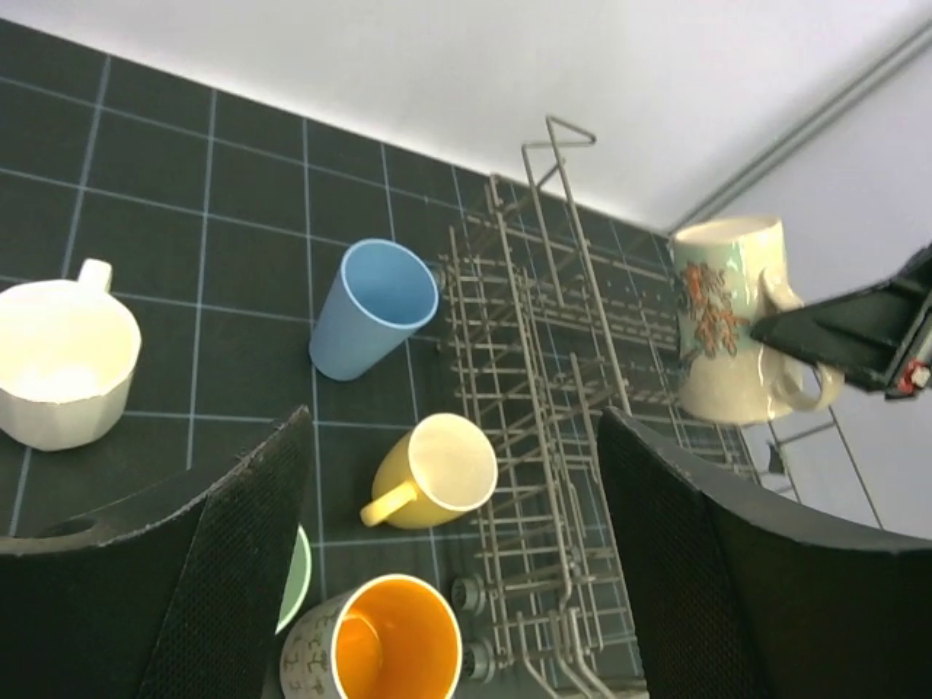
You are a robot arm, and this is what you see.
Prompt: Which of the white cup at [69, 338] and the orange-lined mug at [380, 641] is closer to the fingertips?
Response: white cup

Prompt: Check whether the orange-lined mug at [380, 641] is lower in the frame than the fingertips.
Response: yes

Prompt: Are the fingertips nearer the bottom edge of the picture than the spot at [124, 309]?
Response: yes

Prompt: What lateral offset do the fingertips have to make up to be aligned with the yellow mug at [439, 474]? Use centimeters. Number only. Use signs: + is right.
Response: -2.0

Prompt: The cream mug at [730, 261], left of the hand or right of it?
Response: right

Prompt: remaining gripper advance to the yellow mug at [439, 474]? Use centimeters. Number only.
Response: 15.8

